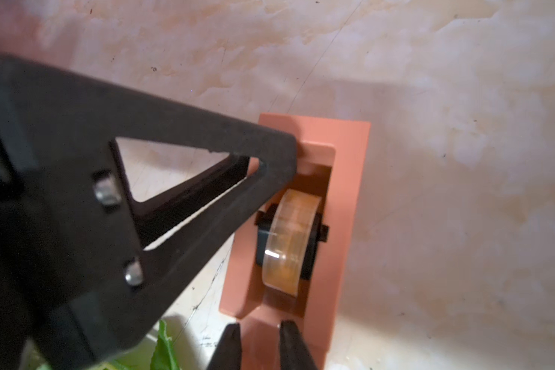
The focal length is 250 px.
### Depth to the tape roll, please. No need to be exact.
The depth is 4 inches.

